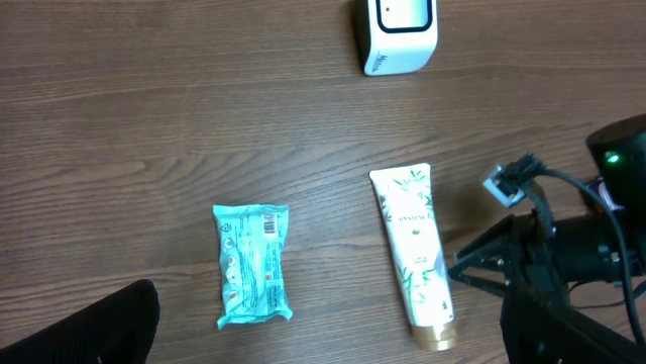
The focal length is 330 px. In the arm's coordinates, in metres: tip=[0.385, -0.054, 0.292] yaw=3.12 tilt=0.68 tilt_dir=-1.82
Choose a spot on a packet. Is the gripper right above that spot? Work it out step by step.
Packet: at (252, 265)
Where the gripper would land: (277, 264)
Gap right in the picture ≈ -0.027 m
Gap up in the picture ≈ -0.002 m
Picture right, in the arm's axes = (cos(yaw), sin(yaw)) = (cos(3.12), sin(3.12)) = (-1.000, 0.022)
Picture up, in the arm's axes = (-sin(yaw), cos(yaw)) = (-0.022, -1.000)
Move = gap right · picture right + gap up · picture up = -0.027 · (-1.000, 0.022) + (-0.002) · (-0.022, -1.000) = (0.027, 0.001) m
Target = tip + move = (0.385, -0.054) + (0.027, 0.001) = (0.412, -0.053) m
Length of the move = √(0.027² + 0.001²) = 0.027 m
Lined up (within 0.02 m)? 0.027 ≥ 0.02, so no
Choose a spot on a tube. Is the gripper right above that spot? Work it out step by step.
Tube: at (414, 252)
Where the gripper would land: (277, 264)
Gap right in the picture ≈ 0.159 m
Gap up in the picture ≈ 0.014 m
Picture right, in the arm's axes = (cos(yaw), sin(yaw)) = (cos(3.12), sin(3.12)) = (-1.000, 0.022)
Picture up, in the arm's axes = (-sin(yaw), cos(yaw)) = (-0.022, -1.000)
Move = gap right · picture right + gap up · picture up = 0.159 · (-1.000, 0.022) + 0.014 · (-0.022, -1.000) = (-0.159, -0.011) m
Target = tip + move = (0.385, -0.054) + (-0.159, -0.011) = (0.226, -0.065) m
Length of the move = √((-0.159)² + (-0.011)²) = 0.159 m
Lined up (within 0.02 m)? 0.159 ≥ 0.02, so no
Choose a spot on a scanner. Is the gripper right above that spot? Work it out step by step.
Scanner: at (398, 29)
Where the gripper would land: (277, 264)
Gap right in the picture ≈ 0.128 m
Gap up in the picture ≈ 0.274 m
Picture right, in the arm's axes = (cos(yaw), sin(yaw)) = (cos(3.12), sin(3.12)) = (-1.000, 0.022)
Picture up, in the arm's axes = (-sin(yaw), cos(yaw)) = (-0.022, -1.000)
Move = gap right · picture right + gap up · picture up = 0.128 · (-1.000, 0.022) + 0.274 · (-0.022, -1.000) = (-0.134, -0.271) m
Target = tip + move = (0.385, -0.054) + (-0.134, -0.271) = (0.251, -0.325) m
Length of the move = √((-0.134)² + (-0.271)²) = 0.302 m
Lined up (within 0.02 m)? 0.302 ≥ 0.02, so no
